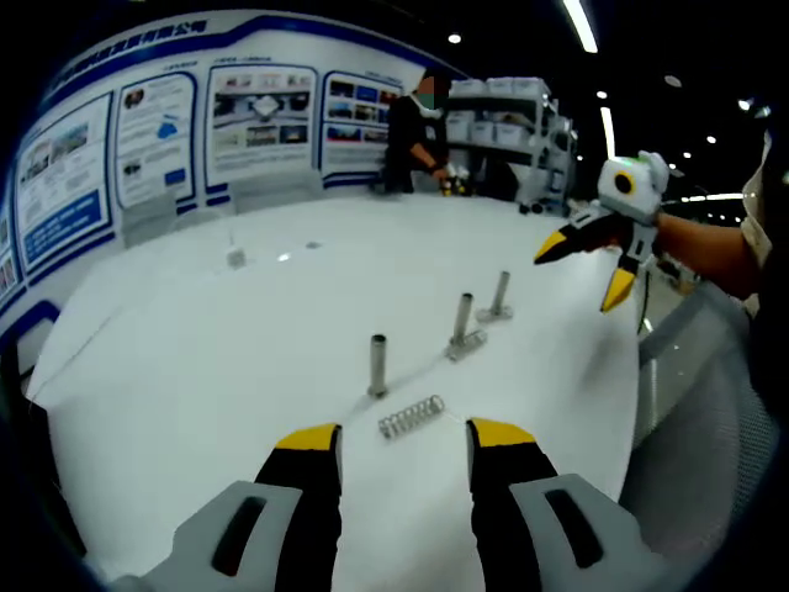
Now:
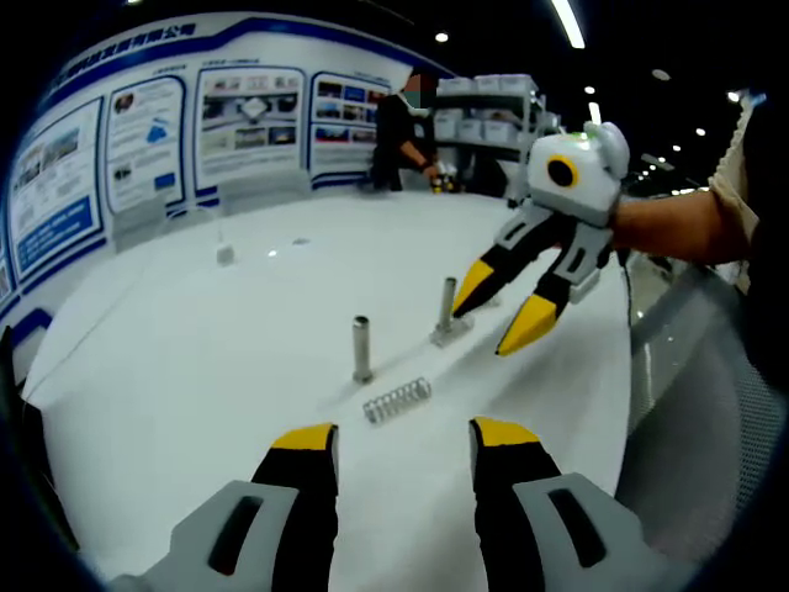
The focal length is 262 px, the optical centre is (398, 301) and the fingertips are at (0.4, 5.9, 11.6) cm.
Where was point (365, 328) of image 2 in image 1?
[382, 346]
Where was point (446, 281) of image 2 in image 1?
[462, 297]
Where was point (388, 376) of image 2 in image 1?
[403, 392]
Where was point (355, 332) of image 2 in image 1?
[372, 349]
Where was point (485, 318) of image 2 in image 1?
[497, 332]
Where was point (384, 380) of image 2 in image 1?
[398, 395]
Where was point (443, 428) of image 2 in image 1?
[454, 442]
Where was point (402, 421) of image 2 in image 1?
[416, 436]
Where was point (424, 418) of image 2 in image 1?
[437, 434]
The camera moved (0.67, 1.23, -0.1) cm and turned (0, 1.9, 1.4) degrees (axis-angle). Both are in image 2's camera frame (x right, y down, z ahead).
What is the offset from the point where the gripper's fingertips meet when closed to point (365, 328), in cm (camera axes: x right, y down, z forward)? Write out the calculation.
In image 1: (382, 346)
Lens distortion: small
Corrected for the turn = (382, 346) rotated by (0, -1.9, -1.4) degrees = (374, 347)
Parallax in y = 347 - 328 = 19 px
Pixels from centre = 347 - 301 = 46 px
Depth = (focal length * move down - pixels from centre * move ahead) / parallax = (262 * 1.23 - 46 * (-0.1)) / 19 = (322.26 - (-4.6)) / 19 = 326.86 / 19 = 17.2 cm
Right of the camera = (x - centre x) * depth / focal length = (365 - 398) * 17.2 / 262 = -2.2 cm
Down from the camera = (y - centre y) * depth / focal length = (328 - 301) * 17.2 / 262 = 1.8 cm
Offset = (right, down, depth) - fingertips = (-2.2, 1.8, 17.2) - (0.4, 5.9, 11.6) = (-2.6, -4.1, 5.6) cm
Would the fingertips close on that exact spot? no
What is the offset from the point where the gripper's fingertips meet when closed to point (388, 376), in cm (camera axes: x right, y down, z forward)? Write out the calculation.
In image 1: (403, 392)
Lens distortion: small
Corrected for the turn = (403, 392) rotated by (0, -1.9, -1.4) degrees = (397, 392)
Parallax in y = 392 - 376 = 16 px
Pixels from centre = 392 - 301 = 91 px
Depth = (focal length * move down - pixels from centre * move ahead) / parallax = (262 * 1.23 - 91 * (-0.1)) / 16 = (322.26 - (-9.1)) / 16 = 331.36 / 16 = 20.7 cm
Right of the camera ~ -0.8 cm
Down from the camera ~ 6.1 cm
Offset = (right, down, depth) - fingertips = (-0.8, 6.1, 20.7) - (0.4, 5.9, 11.6) = (-1.2, 0.2, 9.1) cm
Would the fingertips close on that exact spot? no
